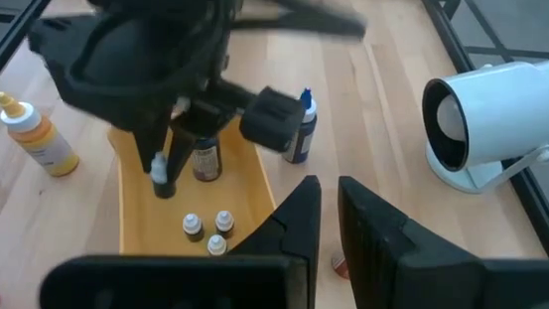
If the camera photo were rotated 180 degrees, which side of the blue bottle at <299, 151> would the white cylinder at <530, 104> appear on: left or right?
1. left
2. right

1

If this photo is mirrored horizontally, which side of the white cylinder at <530, 104> will the blue bottle at <299, 151> be on, left or right?
1. right
2. left

1

